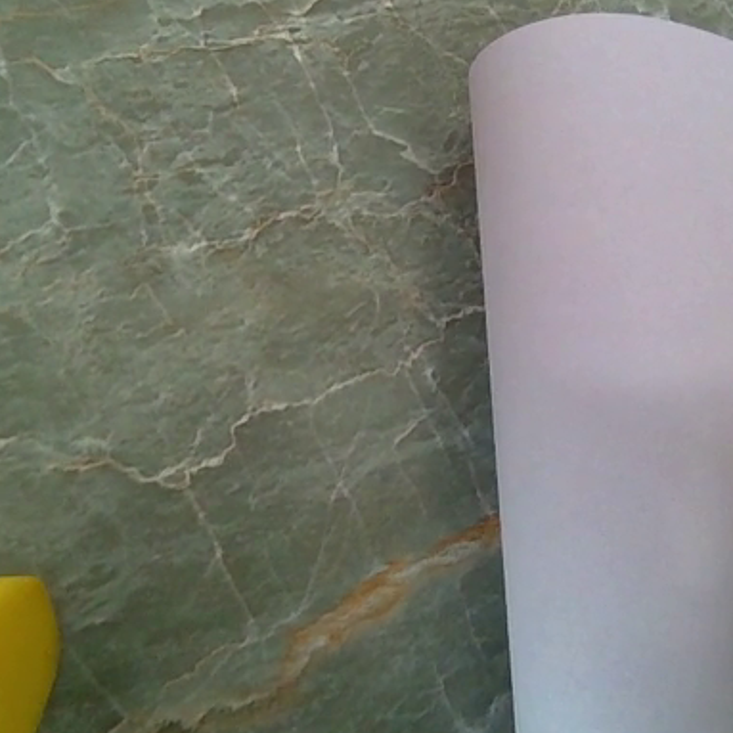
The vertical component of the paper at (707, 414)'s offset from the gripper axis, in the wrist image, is 2 cm up.
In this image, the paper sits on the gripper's right.
